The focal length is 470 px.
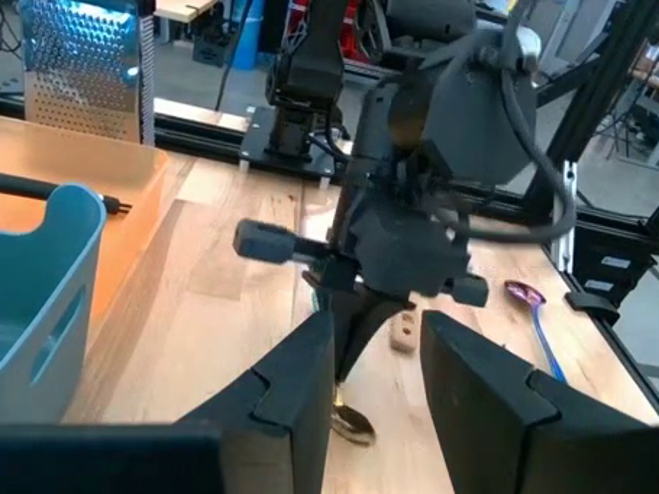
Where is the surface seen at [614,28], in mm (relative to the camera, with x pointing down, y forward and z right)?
(-254, 536, 331)

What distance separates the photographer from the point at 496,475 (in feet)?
0.219

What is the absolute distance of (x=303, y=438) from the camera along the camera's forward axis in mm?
69

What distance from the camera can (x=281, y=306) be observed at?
1.345 feet

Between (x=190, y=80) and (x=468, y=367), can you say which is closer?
(x=468, y=367)

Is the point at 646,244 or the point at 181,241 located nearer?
the point at 181,241

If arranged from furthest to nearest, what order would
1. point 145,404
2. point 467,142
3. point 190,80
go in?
point 190,80 → point 145,404 → point 467,142

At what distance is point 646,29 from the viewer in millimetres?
531

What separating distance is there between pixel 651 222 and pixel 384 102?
2.109ft

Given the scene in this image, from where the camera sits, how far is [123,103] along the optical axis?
0.485m

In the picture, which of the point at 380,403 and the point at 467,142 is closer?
the point at 467,142

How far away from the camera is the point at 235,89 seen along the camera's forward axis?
3280 mm

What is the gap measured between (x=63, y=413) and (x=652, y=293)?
2823mm

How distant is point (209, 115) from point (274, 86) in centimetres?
19.4

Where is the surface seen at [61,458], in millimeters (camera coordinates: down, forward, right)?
(16, 36, -20)

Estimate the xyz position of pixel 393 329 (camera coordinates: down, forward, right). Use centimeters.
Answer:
(7.3, 41.2, 5.6)

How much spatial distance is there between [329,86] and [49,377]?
0.433 m

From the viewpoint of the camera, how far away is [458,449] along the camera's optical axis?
0.082m

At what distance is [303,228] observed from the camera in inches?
20.70

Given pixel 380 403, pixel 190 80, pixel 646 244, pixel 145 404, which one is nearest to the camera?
pixel 145 404

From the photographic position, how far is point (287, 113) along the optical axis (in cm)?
59.4

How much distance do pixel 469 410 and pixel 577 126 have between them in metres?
0.628

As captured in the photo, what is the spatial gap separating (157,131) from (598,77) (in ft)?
1.820
